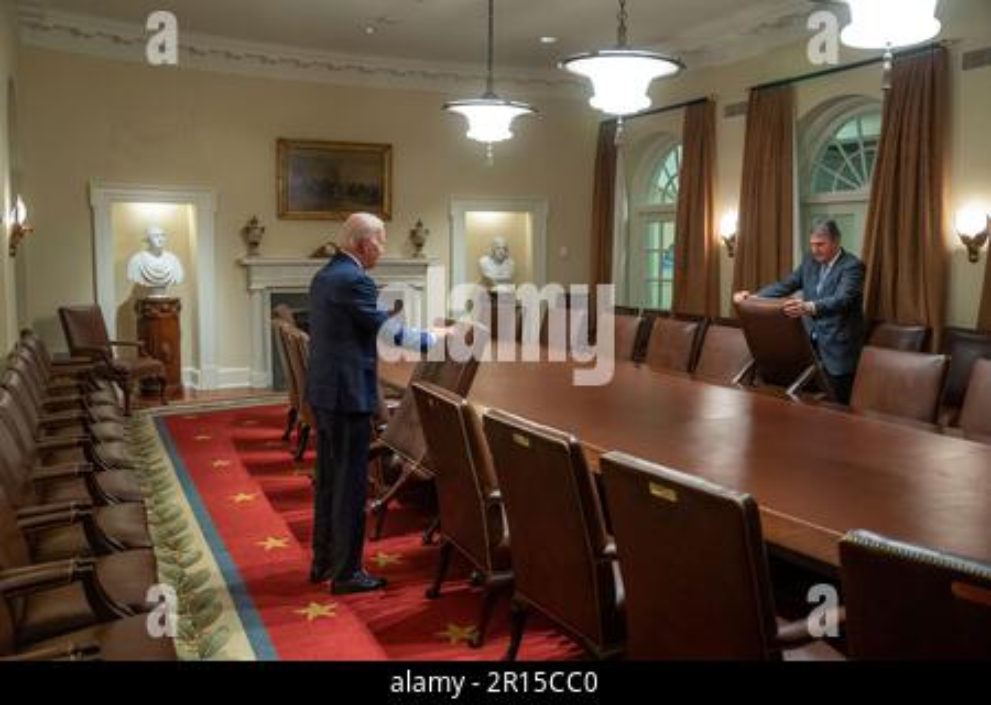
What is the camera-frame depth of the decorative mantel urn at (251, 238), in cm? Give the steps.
Edge pixels: (257, 216), (247, 255)
Real size across the view ≈ 37.2 cm
Apparent size = √((257 - 247)² + (255 - 216)²) = 40 px
Focal length ≈ 850 px
Distance = focal length × real size / apparent size = 850 × 37.2 / 40 = 790.5 cm
